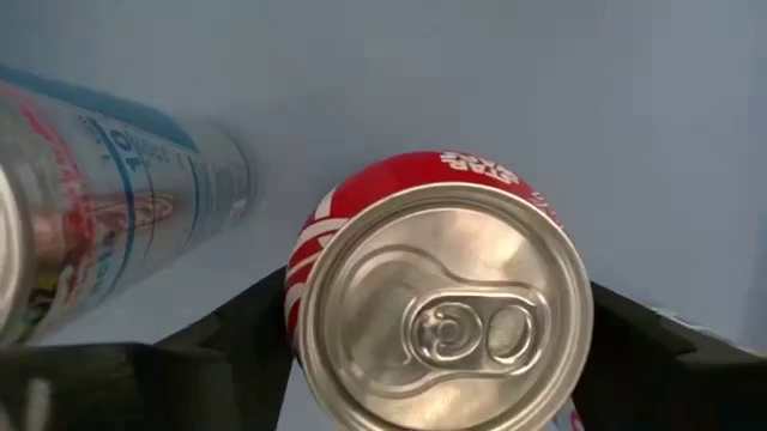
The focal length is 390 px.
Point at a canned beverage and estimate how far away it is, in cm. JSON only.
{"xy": [440, 307], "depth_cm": 7.5}
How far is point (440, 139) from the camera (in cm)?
19.0
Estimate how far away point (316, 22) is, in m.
0.17
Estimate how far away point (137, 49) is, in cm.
16.7
